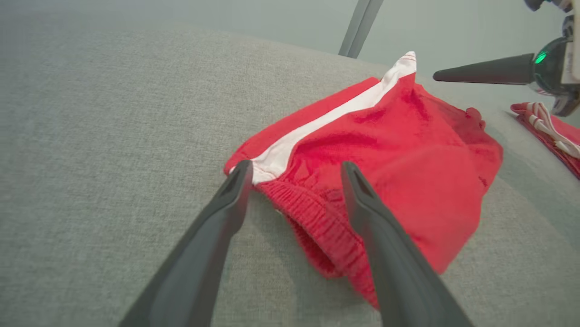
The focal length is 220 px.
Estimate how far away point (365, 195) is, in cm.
8.3
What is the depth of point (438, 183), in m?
0.182
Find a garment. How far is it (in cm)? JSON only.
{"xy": [418, 144], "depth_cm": 21.6}
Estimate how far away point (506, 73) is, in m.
0.189
